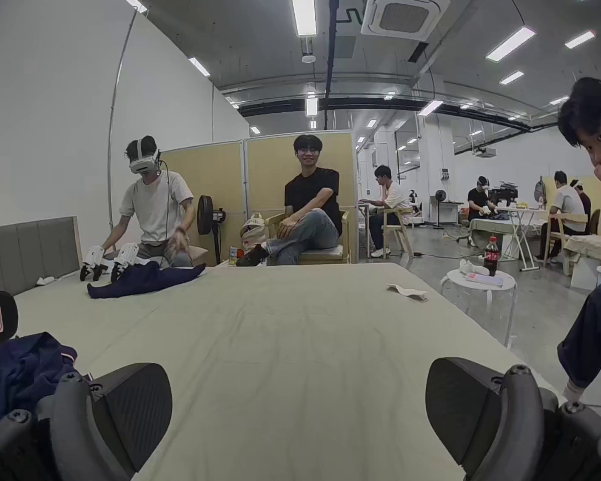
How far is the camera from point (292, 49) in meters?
5.332

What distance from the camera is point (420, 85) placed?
19.546 feet

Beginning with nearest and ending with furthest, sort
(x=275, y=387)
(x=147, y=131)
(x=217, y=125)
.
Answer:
(x=275, y=387) → (x=147, y=131) → (x=217, y=125)

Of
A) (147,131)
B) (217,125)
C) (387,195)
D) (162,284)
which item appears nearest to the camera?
(162,284)

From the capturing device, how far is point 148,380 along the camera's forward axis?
7.6 cm

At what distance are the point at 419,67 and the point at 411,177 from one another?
3.770m

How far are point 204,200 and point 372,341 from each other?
6.034 ft

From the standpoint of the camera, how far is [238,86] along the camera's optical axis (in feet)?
21.401

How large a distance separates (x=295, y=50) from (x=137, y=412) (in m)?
7.517

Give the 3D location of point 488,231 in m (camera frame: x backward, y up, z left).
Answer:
(-3.048, 0.178, -2.935)

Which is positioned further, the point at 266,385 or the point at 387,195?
the point at 387,195

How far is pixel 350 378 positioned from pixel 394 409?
0.314ft

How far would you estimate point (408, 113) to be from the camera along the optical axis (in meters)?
6.746

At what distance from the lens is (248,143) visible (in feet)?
6.879

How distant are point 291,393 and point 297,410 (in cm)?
3.9

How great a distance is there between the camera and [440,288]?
92.6 centimetres

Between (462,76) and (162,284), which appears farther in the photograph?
(462,76)

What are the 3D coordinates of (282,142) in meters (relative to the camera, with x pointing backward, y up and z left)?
(-2.066, 0.881, 0.158)

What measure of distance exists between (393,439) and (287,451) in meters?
0.130

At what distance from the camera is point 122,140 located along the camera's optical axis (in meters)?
1.694

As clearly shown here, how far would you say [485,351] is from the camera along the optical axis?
0.353m

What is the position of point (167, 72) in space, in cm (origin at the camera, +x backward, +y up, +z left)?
(-223.0, 209.3, 162.1)
